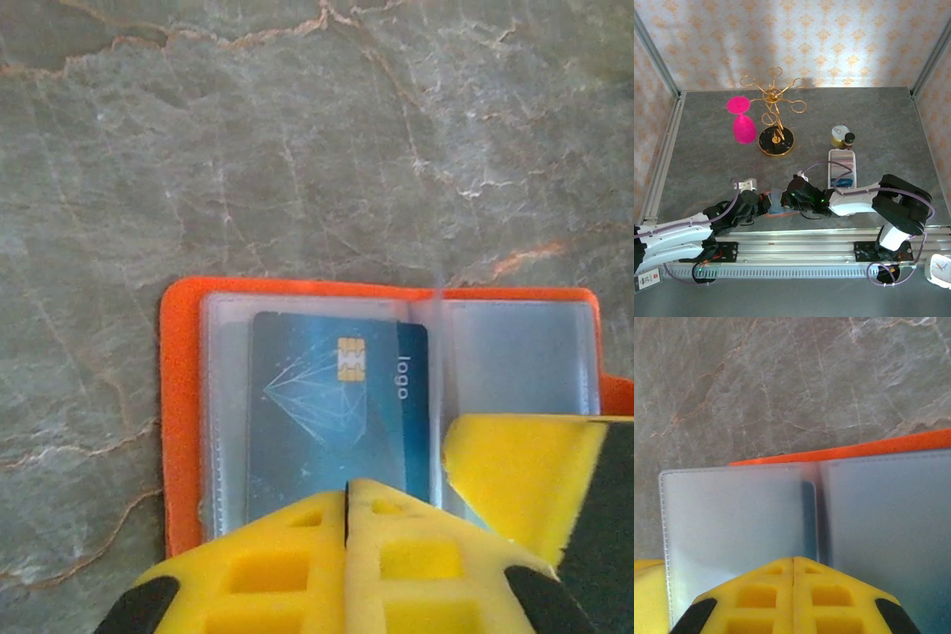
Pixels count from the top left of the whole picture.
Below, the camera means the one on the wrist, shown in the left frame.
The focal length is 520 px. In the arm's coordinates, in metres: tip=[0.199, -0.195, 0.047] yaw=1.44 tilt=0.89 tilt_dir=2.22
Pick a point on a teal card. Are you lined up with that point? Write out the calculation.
Teal card: at (331, 411)
Spot straight below the gripper: (260, 485)
Gap right in the image ≈ 0.018 m
Gap up in the image ≈ 0.016 m
Image right, in the arm's axes = (cos(yaw), sin(yaw)) = (cos(1.44), sin(1.44)) = (0.130, 0.991)
Image up, in the arm's axes = (-sin(yaw), cos(yaw)) = (-0.991, 0.130)
Move = gap right * image right + gap up * image up = 0.018 * (0.130, 0.991) + 0.016 * (-0.991, 0.130) = (-0.014, 0.020) m
Target = tip + move = (0.199, -0.195) + (-0.014, 0.020) = (0.185, -0.175) m
Distance to move = sqrt((-0.014)^2 + 0.020^2) = 0.024 m
Lined up (within 0.02 m)? 0.024 >= 0.02, so no
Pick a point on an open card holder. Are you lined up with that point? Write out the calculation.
Open card holder: at (180, 423)
Spot straight below the gripper: (260, 485)
Gap right in the image ≈ -0.017 m
Gap up in the image ≈ 0.015 m
Image right, in the arm's axes = (cos(yaw), sin(yaw)) = (cos(1.44), sin(1.44)) = (0.130, 0.991)
Image up, in the arm's axes = (-sin(yaw), cos(yaw)) = (-0.991, 0.130)
Move = gap right * image right + gap up * image up = -0.017 * (0.130, 0.991) + 0.015 * (-0.991, 0.130) = (-0.017, -0.015) m
Target = tip + move = (0.199, -0.195) + (-0.017, -0.015) = (0.182, -0.210) m
Distance to move = sqrt((-0.017)^2 + (-0.015)^2) = 0.023 m
Lined up (within 0.02 m)? 0.023 >= 0.02, so no
